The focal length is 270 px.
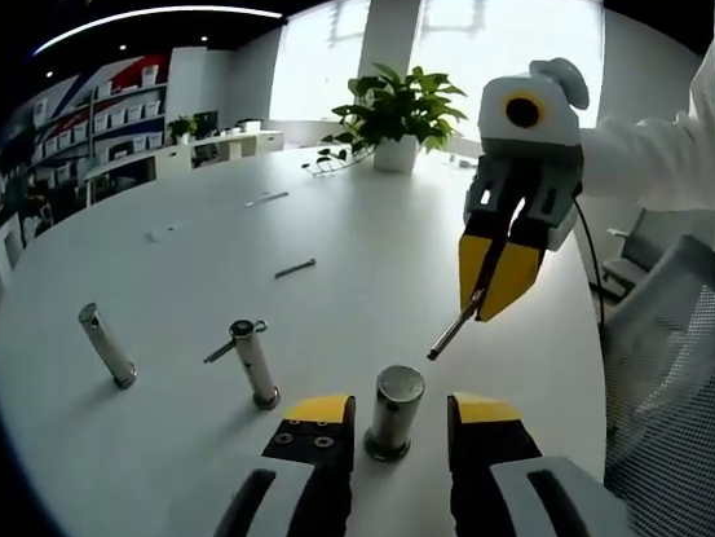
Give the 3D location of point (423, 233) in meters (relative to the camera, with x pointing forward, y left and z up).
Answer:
(0.406, -0.099, 0.053)

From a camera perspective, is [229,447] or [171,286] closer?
[229,447]

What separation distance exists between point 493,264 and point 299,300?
0.559ft

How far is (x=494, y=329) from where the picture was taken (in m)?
0.226

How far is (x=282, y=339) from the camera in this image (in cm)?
20.6

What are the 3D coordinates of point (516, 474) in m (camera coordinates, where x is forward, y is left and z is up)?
(0.047, -0.039, -0.053)

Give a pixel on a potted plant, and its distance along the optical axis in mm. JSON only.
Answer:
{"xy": [394, 109], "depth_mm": 706}

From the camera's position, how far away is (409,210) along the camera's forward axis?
1.640ft

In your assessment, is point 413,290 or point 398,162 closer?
point 413,290

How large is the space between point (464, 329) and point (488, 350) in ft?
0.097

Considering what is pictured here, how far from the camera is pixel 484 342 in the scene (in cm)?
21.2

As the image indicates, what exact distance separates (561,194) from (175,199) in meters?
0.686

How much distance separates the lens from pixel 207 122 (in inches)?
112.79

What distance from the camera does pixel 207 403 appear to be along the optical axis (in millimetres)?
148

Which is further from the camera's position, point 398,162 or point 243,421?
point 398,162

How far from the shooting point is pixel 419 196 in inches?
23.61

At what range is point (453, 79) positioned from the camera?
6.572 feet

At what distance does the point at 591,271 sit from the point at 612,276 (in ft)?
2.897
